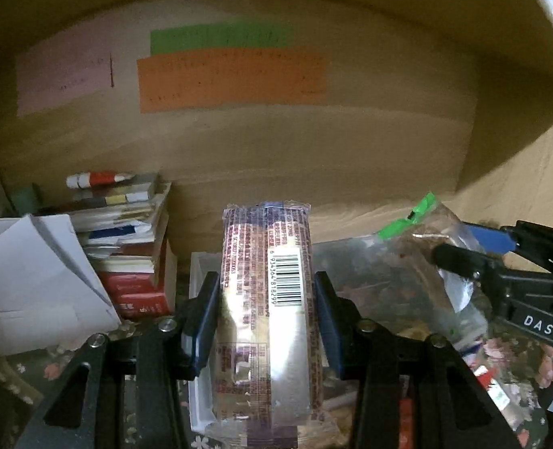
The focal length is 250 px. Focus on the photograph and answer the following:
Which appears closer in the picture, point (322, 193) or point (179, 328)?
point (179, 328)

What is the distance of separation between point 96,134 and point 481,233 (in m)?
0.380

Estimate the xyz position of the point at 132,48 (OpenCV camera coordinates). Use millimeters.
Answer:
(-141, -173, 168)

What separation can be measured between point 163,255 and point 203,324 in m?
0.209

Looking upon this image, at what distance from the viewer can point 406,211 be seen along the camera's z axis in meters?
0.391

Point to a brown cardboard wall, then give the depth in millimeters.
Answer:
(308, 149), 286 millimeters

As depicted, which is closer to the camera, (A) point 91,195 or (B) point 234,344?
(B) point 234,344

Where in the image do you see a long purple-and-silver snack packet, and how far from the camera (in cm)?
(268,318), 9.8 cm

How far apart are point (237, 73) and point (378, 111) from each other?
181 millimetres

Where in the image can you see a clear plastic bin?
(198, 273)

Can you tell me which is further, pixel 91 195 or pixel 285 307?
pixel 91 195

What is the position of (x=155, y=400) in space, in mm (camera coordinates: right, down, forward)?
(-30, 44, 45)

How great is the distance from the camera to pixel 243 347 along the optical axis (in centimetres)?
9.1

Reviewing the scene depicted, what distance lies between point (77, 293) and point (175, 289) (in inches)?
4.92

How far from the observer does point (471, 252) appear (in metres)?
0.125

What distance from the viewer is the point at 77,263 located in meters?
0.161

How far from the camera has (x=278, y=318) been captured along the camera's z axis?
9.7 cm

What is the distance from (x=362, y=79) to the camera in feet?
0.809

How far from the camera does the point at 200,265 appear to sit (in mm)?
222

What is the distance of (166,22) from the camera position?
0.534 feet
